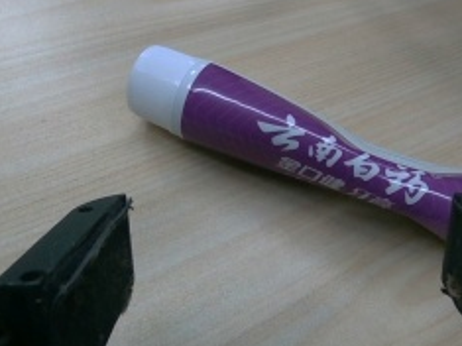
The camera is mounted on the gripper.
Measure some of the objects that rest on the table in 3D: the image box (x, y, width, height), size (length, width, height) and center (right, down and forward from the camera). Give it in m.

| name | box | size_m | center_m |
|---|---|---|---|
| white cylindrical object | [128, 45, 80, 91] | [0.022, 0.019, 0.029] | [-0.023, -0.024, 0.150] |

